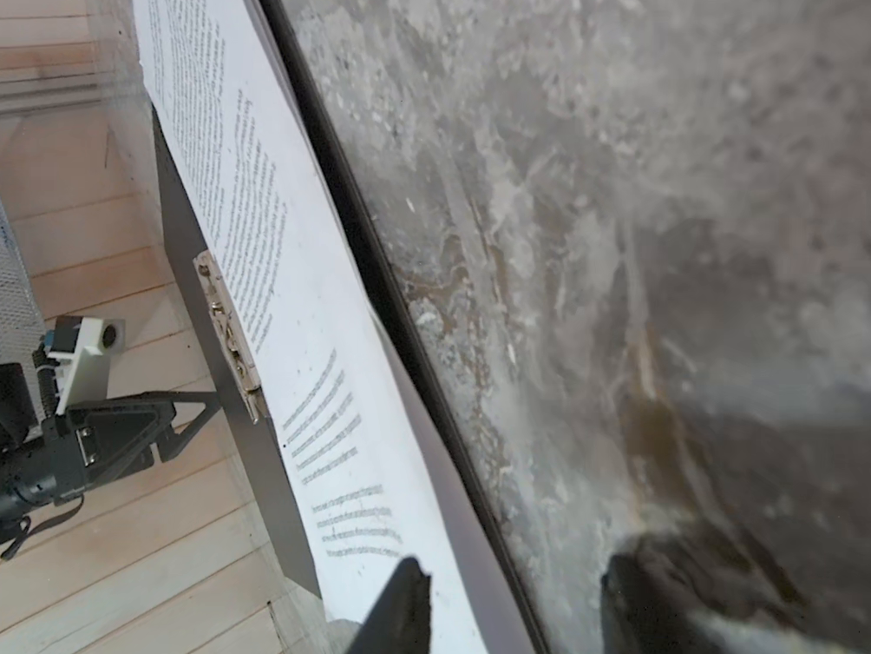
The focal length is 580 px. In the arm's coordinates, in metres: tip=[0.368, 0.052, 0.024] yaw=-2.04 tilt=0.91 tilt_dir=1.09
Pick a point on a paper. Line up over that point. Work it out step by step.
Paper: at (311, 260)
Where the gripper would land: (579, 537)
Gap right in the picture ≈ -0.102 m
Gap up in the picture ≈ 0.013 m
Picture right, in the arm's axes = (cos(yaw), sin(yaw)) = (cos(-2.04), sin(-2.04)) = (-0.452, -0.892)
Picture up, in the arm's axes = (-sin(yaw), cos(yaw)) = (0.892, -0.452)
Move = gap right × picture right + gap up × picture up = -0.102 × (-0.452, -0.892) + 0.013 × (0.892, -0.452) = (0.058, 0.085) m
Goal = tip + move = (0.368, 0.052) + (0.058, 0.085) = (0.426, 0.137) m
Distance to move = √(0.058² + 0.085²) = 0.103 m
Lined up to begin with (within 0.02 m)? 0.103 ≥ 0.02, so no
